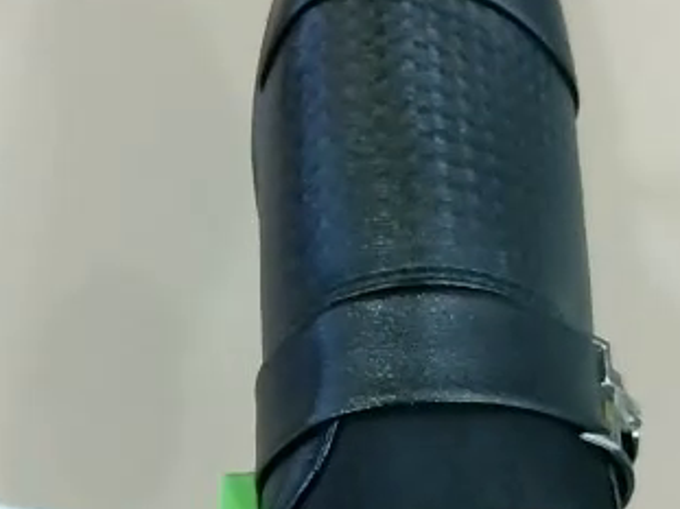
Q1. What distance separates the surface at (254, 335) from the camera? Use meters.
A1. 0.373 m.

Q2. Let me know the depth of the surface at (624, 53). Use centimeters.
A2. 34.4 cm.

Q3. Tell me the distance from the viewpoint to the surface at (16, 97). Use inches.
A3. 15.3 in.

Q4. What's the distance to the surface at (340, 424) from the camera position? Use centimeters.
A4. 12.0 cm.

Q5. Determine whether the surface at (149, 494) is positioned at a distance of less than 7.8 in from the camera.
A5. No.

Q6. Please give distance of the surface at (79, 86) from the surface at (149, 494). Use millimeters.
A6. 212 mm.

